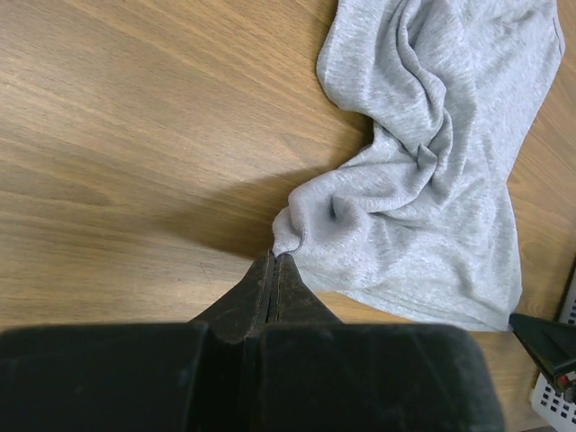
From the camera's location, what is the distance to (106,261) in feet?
0.587

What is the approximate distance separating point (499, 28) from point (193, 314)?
0.365 m

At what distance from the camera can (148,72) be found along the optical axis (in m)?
0.175

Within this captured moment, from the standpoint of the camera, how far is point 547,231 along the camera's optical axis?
47.1 cm

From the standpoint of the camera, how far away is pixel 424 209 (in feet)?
0.928

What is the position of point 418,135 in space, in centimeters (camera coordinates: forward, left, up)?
(26.0, -9.5, 6.4)

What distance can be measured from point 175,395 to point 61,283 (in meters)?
0.171

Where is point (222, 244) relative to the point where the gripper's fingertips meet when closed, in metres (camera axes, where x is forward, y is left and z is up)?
(0.063, 0.035, 0.002)

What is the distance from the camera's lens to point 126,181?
17.8 cm

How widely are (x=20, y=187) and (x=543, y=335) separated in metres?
0.498

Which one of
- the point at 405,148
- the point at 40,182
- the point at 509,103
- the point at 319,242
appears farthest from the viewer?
the point at 509,103

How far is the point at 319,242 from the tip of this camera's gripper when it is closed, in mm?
71

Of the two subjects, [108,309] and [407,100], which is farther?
[407,100]

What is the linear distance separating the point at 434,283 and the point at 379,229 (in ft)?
0.342

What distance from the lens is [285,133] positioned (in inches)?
8.81

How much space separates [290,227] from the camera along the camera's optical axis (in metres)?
0.213

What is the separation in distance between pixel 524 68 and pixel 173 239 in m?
0.384

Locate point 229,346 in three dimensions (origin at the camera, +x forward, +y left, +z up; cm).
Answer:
(4.2, 0.7, -1.5)

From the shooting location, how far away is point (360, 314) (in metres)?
0.291

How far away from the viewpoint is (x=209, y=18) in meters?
0.186

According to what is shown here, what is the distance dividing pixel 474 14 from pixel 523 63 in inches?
4.02

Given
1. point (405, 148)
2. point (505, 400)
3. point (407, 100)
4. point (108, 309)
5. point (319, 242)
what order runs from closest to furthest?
point (108, 309), point (319, 242), point (407, 100), point (405, 148), point (505, 400)

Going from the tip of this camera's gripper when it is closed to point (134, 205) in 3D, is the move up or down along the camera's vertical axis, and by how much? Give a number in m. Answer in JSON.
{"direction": "up", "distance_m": 0.024}

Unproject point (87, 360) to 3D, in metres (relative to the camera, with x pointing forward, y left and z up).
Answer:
(0.032, 0.018, -0.013)

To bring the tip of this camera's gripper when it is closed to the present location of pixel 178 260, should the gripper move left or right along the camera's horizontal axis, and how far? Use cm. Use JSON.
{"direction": "left", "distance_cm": 5.8}

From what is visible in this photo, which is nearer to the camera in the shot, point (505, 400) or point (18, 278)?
point (18, 278)

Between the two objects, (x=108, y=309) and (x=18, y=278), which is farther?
(x=108, y=309)
